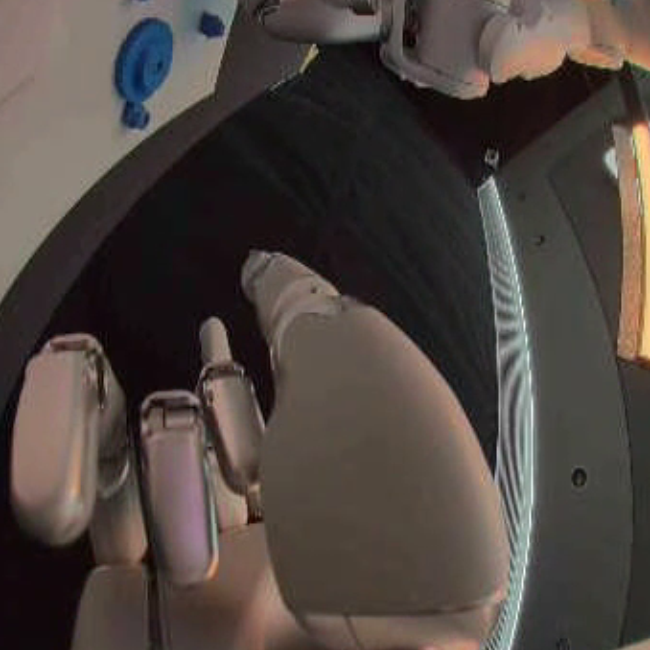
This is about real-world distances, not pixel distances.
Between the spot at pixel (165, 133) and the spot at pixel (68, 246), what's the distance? approximately 163 millimetres
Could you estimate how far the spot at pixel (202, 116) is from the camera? approximately 318 millimetres
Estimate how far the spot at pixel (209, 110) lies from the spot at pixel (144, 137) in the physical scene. approximately 156 millimetres
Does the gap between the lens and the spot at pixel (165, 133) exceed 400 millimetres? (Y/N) N
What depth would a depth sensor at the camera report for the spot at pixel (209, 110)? approximately 329 millimetres
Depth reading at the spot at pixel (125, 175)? approximately 222 millimetres
